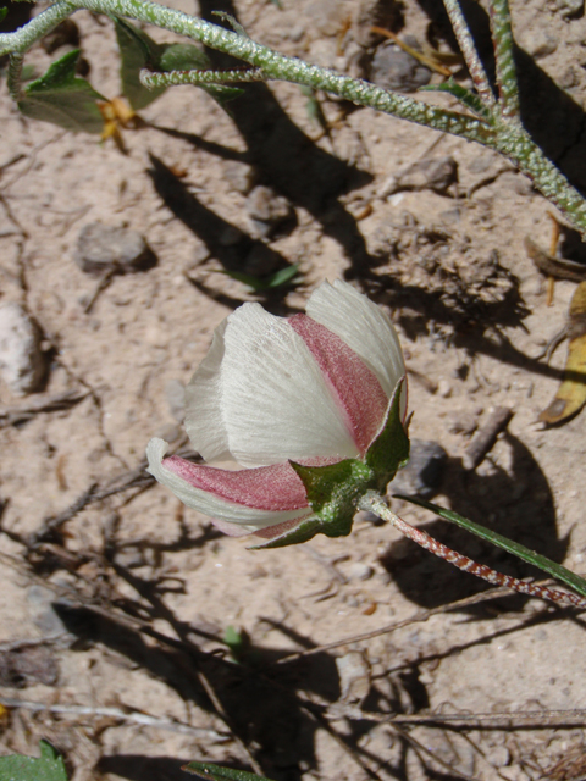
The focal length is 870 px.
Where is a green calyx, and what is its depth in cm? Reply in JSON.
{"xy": [348, 482], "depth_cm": 8.9}
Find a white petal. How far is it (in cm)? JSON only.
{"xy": [263, 397], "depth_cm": 8.8}
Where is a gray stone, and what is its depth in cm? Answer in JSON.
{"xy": [111, 250], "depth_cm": 12.4}
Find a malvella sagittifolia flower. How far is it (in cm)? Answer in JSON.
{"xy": [291, 417], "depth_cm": 8.8}
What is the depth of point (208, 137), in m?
0.12
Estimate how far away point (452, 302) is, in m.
0.12
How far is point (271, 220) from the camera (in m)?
0.12
